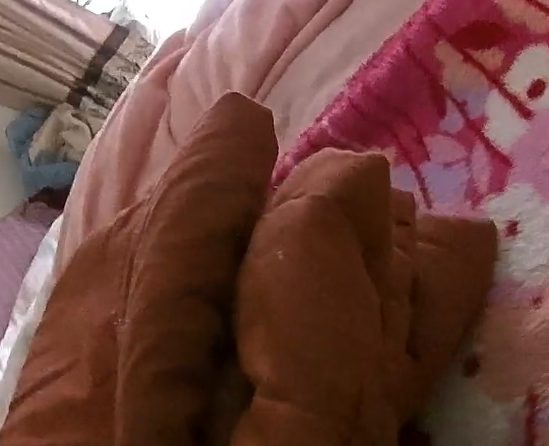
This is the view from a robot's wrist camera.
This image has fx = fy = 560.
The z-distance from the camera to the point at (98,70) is 2236 millimeters.
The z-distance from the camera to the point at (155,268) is 103 millimeters.
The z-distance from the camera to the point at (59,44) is 2188 millimeters.
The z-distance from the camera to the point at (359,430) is 85 millimeters.
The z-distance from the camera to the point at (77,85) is 2282 millimeters.
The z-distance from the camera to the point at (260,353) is 90 millimeters.
